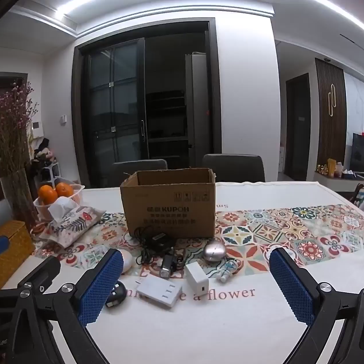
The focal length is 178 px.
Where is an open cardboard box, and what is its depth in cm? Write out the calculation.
Position in the image: (168, 201)
Opposite edges: (122, 204), (215, 202)
Size in pixels = sqrt((215 - 122)**2 + (204 - 202)**2) = 93 px
Physical size ~ 22.8 cm
Depth = focal length * physical size / size in pixels = 178 * 22.8 / 93 = 43.6 cm
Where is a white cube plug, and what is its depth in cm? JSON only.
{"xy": [197, 278], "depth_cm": 28.0}
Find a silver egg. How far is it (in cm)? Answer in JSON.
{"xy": [214, 250], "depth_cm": 37.1}
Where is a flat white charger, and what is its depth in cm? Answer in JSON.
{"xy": [159, 290], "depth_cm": 28.7}
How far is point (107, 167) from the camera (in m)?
1.80
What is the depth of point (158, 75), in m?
2.21
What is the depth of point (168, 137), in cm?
293.8
